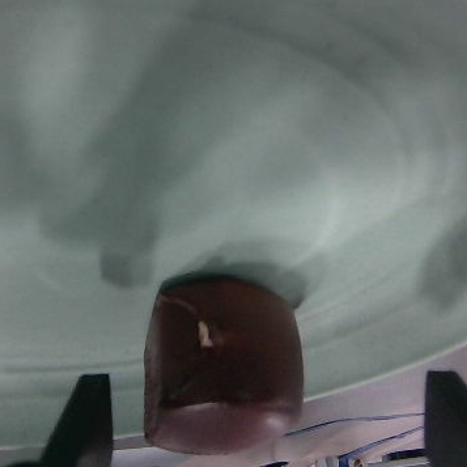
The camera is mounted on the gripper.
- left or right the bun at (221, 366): left
